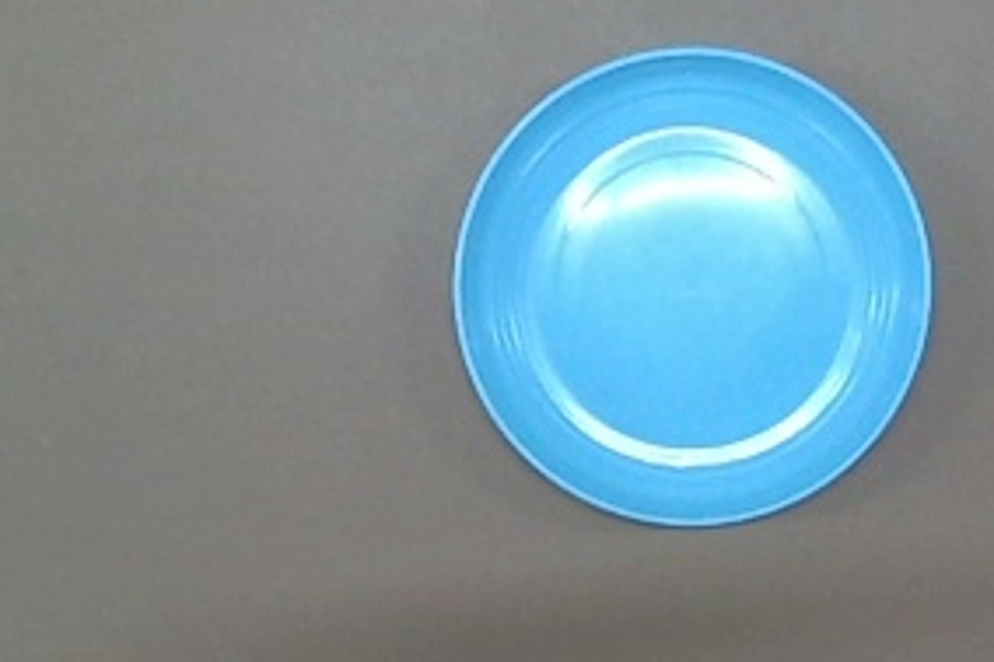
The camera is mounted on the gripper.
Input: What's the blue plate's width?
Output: The blue plate: about 19.7cm.
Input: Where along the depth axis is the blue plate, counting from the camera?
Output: I'd say 58.2cm.
